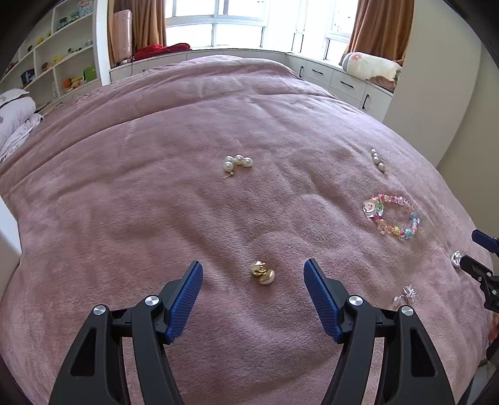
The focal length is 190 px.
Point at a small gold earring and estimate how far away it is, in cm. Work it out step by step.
Pixel: (265, 276)
Opposite edges: (253, 263), (272, 282)
Size in the image = √((272 - 253)² + (282 - 263)²) = 27 px
True size ≈ 2.1 cm
Distance = focal length × true size / size in the image = 190 × 2.1 / 27 = 14.8 cm
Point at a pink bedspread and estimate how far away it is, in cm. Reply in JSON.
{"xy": [117, 193], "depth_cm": 18.1}
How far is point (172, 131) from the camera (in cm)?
26.8
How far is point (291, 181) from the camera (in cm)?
20.7
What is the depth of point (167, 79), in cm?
41.9
